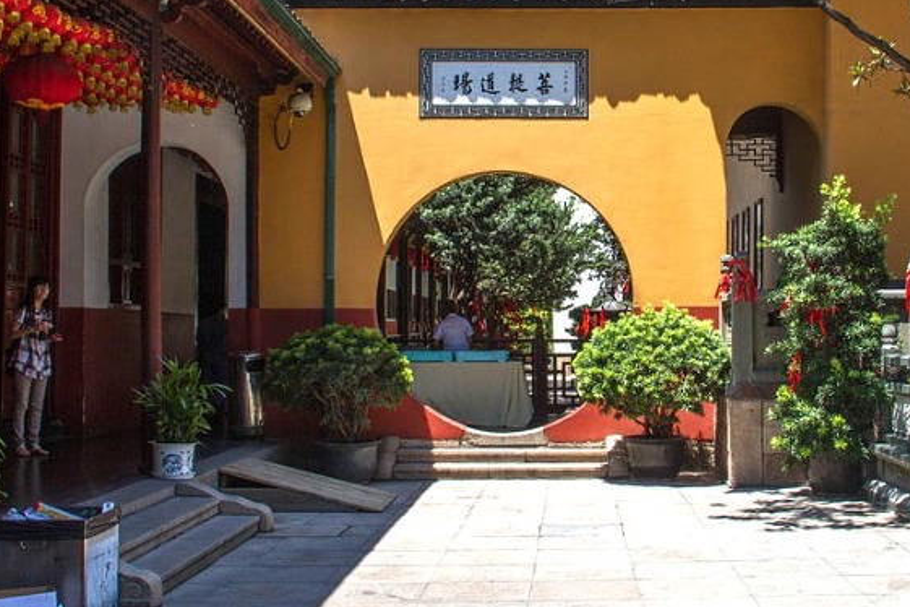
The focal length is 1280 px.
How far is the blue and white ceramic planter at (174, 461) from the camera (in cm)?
783.6
